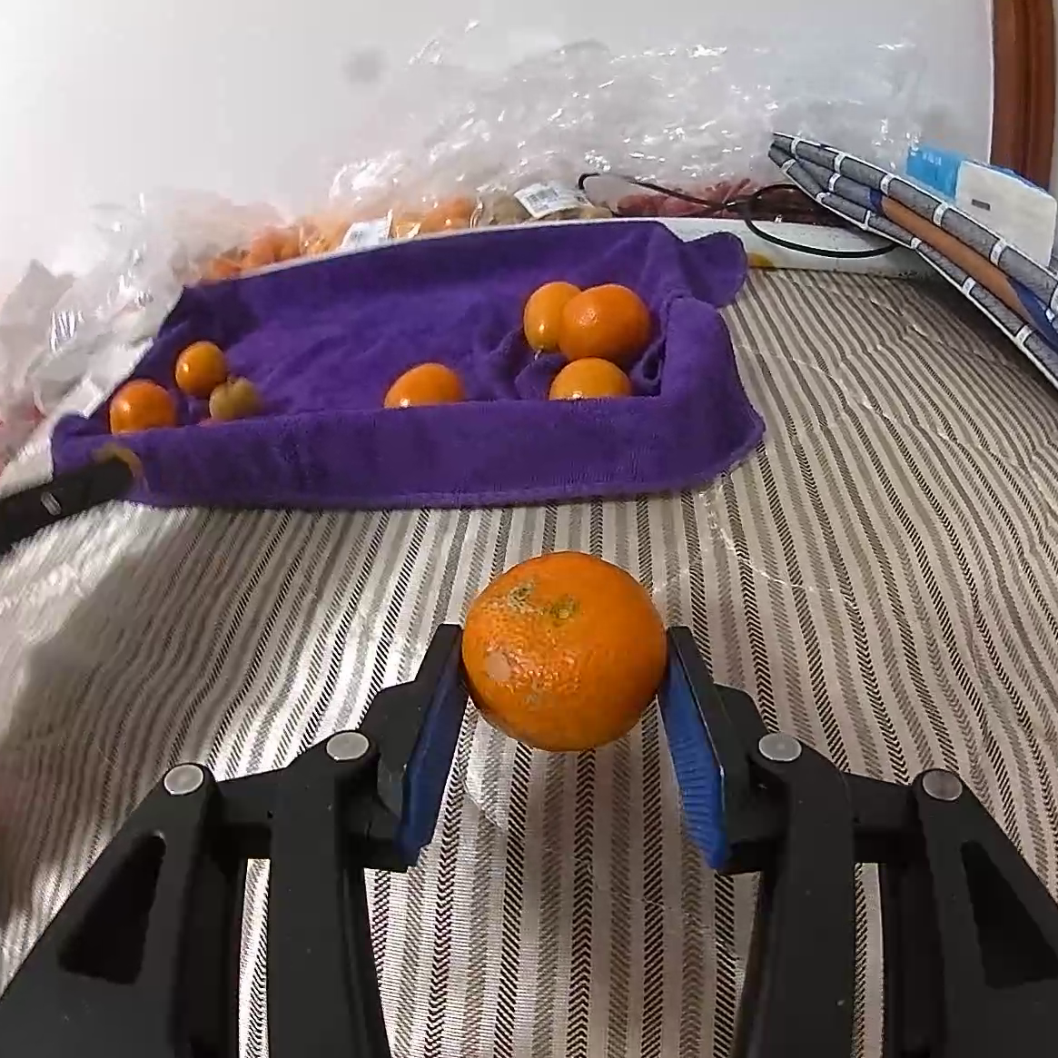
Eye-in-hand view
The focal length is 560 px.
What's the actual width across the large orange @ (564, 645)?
3.9 centimeters

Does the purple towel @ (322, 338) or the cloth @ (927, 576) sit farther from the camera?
the purple towel

